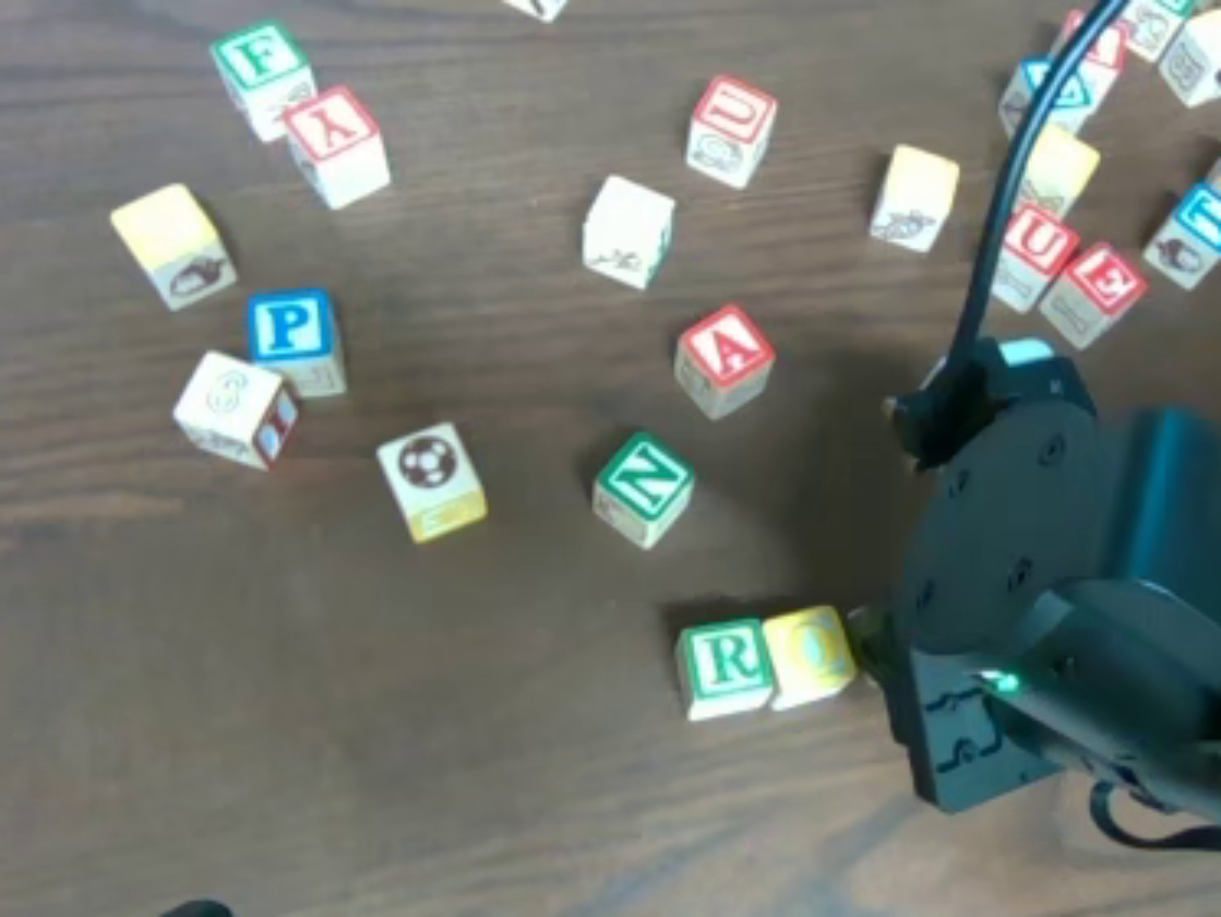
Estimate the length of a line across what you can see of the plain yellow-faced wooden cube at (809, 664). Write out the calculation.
True size ≈ 3.3 cm
Edge pixels: (796, 612), (818, 698)
Apparent size = √((818 − 796)² + (698 − 612)²) = 89 px
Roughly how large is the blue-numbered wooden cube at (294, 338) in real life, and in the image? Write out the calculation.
True size ≈ 3.8 cm
Edge pixels: (290, 293), (301, 394)
Apparent size = √((301 − 290)² + (394 − 293)²) = 102 px
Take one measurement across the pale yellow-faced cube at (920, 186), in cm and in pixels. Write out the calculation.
True size ≈ 3.9 cm
Edge pixels: (902, 243), (931, 156)
Apparent size = √((931 − 902)² + (243 − 156)²) = 92 px
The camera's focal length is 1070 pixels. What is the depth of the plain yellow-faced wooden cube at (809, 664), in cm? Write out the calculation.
Distance from the camera = focal length × true size / apparent size = 1070 × 3.3 / 89 = 39.7 cm
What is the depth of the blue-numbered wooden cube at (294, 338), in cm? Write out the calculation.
Distance from the camera = focal length × true size / apparent size = 1070 × 3.8 / 102 = 39.9 cm
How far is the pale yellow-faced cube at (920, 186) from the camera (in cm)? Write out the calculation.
Distance from the camera = focal length × true size / apparent size = 1070 × 3.9 / 92 = 45.4 cm
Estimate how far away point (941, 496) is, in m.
0.244
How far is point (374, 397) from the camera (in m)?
0.432
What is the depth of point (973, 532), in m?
0.225
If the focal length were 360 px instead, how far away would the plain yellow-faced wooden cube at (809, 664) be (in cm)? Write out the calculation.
Distance from the camera = focal length × true size / apparent size = 360 × 3.3 / 89 = 13.3 cm
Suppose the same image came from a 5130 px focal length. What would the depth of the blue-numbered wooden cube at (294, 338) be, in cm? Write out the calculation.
Distance from the camera = focal length × true size / apparent size = 5130 × 3.8 / 102 = 191.1 cm
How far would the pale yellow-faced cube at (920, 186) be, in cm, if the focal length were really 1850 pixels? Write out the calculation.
Distance from the camera = focal length × true size / apparent size = 1850 × 3.9 / 92 = 78.4 cm
